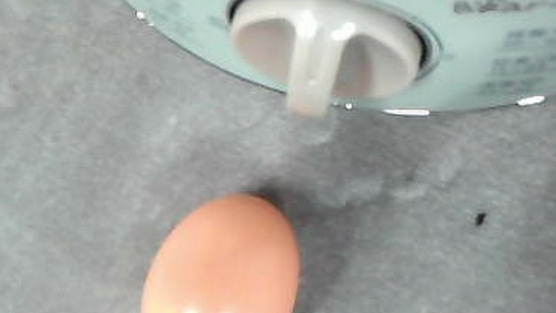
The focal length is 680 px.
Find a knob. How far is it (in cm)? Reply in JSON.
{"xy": [328, 45], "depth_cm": 12.4}
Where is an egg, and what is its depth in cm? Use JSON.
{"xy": [221, 286], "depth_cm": 18.6}
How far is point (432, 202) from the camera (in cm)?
21.0
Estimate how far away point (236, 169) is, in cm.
22.5
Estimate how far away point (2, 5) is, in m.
0.252
